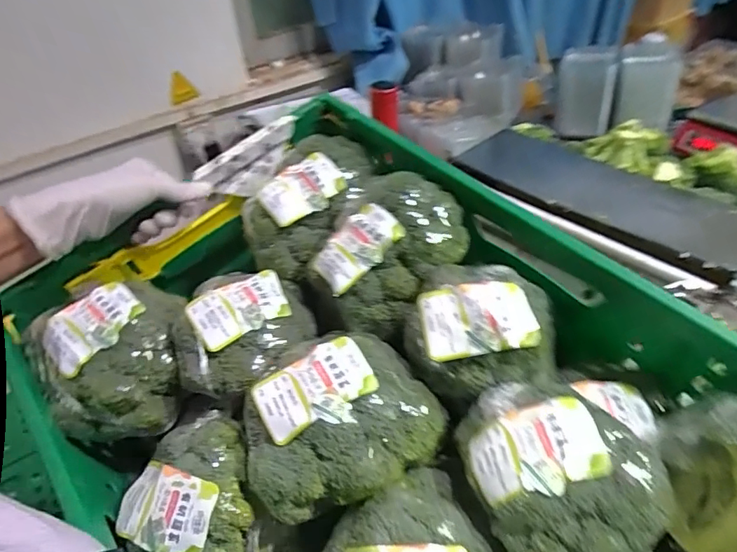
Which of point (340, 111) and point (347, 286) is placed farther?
point (340, 111)

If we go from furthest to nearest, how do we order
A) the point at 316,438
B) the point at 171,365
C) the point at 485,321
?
1. the point at 171,365
2. the point at 485,321
3. the point at 316,438

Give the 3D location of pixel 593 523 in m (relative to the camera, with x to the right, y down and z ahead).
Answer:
(0.124, 0.137, 0.274)

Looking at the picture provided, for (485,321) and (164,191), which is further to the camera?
(164,191)

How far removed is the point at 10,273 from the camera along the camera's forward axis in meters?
0.419

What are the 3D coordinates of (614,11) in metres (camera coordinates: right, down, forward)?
(0.942, -1.014, 1.908)

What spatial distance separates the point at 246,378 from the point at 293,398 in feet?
0.205

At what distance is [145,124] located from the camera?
1.162 meters

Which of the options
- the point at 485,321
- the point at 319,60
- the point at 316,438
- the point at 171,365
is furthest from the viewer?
the point at 319,60

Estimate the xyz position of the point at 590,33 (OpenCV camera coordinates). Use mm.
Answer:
(858, -939, 1924)

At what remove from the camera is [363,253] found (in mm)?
410

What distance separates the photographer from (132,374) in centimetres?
38.7

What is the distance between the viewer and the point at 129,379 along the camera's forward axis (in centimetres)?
38.6

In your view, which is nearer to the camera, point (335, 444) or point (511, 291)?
point (335, 444)

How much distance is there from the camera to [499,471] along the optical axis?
292 mm

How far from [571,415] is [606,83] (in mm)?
1120

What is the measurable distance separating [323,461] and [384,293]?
0.485 feet

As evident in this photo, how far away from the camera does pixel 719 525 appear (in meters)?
0.304

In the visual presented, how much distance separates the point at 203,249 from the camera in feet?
1.785

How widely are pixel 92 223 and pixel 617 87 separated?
1.185 meters

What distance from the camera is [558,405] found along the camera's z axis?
11.93 inches

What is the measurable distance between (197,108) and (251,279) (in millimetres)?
932

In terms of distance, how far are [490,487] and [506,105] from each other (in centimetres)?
109.9
